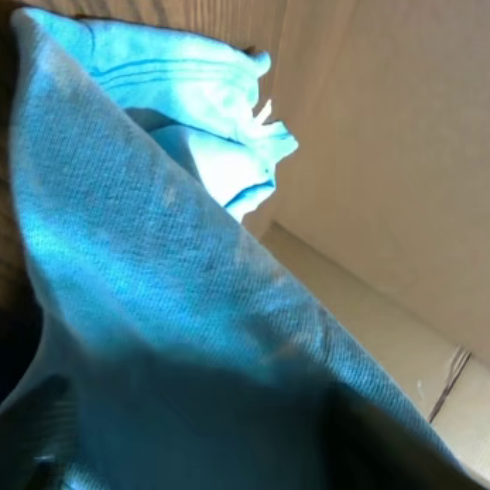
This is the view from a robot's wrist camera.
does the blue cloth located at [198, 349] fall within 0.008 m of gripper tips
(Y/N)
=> N
